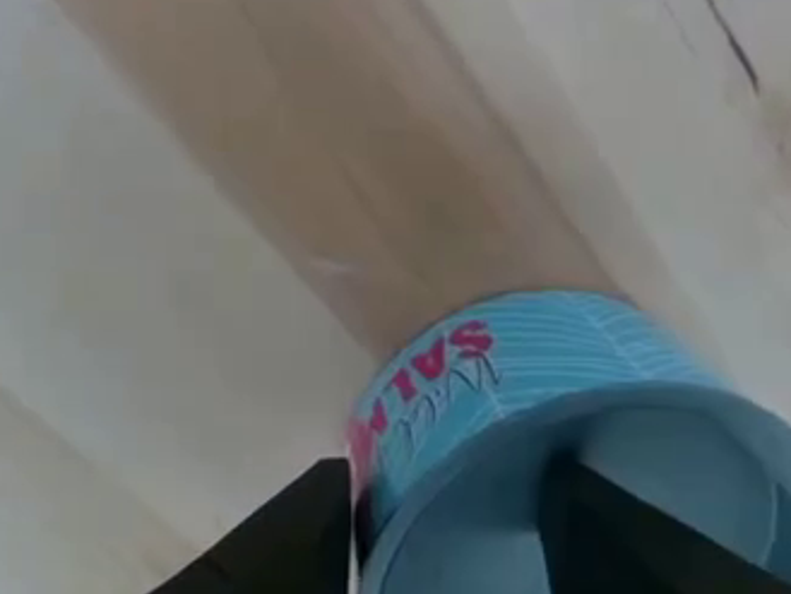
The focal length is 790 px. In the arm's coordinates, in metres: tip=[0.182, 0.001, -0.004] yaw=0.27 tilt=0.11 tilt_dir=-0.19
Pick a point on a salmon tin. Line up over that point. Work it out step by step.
Salmon tin: pixel (479, 571)
Spot straight below the gripper: (451, 497)
Offset right in the image ≈ 0.003 m
Offset up in the image ≈ -0.010 m
Image right, in the arm's axes = (cos(yaw), sin(yaw)) = (cos(0.27), sin(0.27)) = (0.964, 0.267)
Image up, in the arm's axes = (-sin(yaw), cos(yaw)) = (-0.267, 0.964)
Move = offset right × image right + offset up × image up = 0.003 × (0.964, 0.267) + (-0.010) × (-0.267, 0.964) = (0.006, -0.009) m
Goal = tip + move = (0.182, 0.001) + (0.006, -0.009) = (0.188, -0.008) m
Distance to move = √(0.006² + (-0.009)²) = 0.011 m
Already lined up (within 0.02 m)? 0.011 < 0.02, so yes
